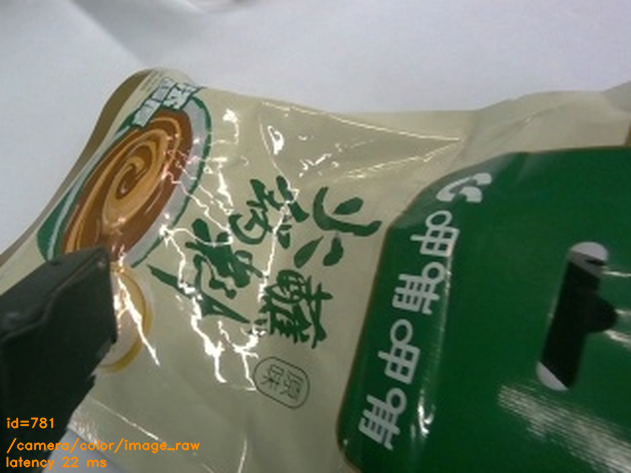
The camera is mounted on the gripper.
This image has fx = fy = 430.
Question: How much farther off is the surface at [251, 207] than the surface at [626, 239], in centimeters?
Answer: 3.5 centimetres

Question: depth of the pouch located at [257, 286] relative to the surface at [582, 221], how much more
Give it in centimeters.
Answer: 2.1 centimetres

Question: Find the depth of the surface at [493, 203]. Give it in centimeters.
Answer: 11.2 centimetres

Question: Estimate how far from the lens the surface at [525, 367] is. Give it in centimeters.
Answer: 9.1 centimetres

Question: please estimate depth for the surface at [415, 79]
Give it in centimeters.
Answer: 16.0 centimetres

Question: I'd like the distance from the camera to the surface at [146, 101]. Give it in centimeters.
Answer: 14.3 centimetres

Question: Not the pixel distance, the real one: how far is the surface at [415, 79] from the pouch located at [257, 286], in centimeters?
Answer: 9.7 centimetres

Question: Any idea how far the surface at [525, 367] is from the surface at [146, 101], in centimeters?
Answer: 13.5 centimetres

